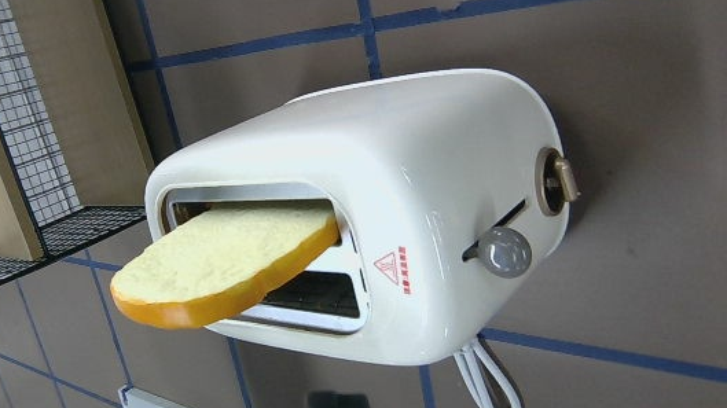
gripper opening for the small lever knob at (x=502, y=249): 2.3 cm
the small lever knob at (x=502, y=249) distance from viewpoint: 28.9 cm
